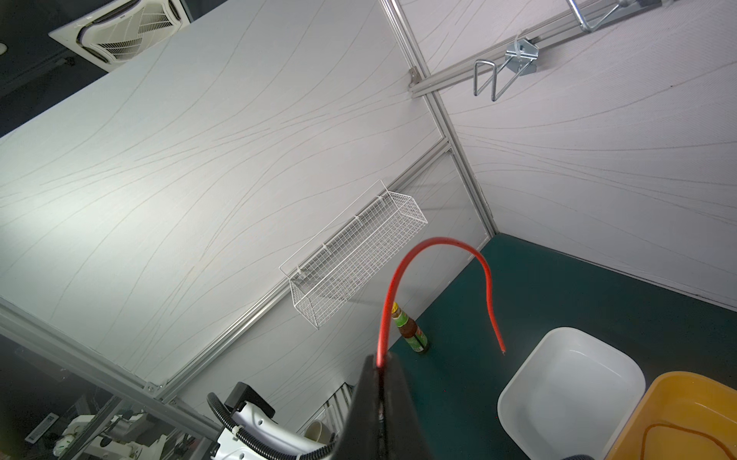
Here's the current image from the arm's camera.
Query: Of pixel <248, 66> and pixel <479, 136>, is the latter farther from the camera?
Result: Yes
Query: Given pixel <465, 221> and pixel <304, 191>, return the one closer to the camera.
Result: The nearer one is pixel <304, 191>.
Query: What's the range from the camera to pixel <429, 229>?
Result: About 885 mm.
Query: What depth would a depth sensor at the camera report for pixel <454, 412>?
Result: Roughly 618 mm.
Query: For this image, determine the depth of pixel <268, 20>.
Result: Estimated at 585 mm.
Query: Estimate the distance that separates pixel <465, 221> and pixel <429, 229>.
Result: Just about 154 mm.
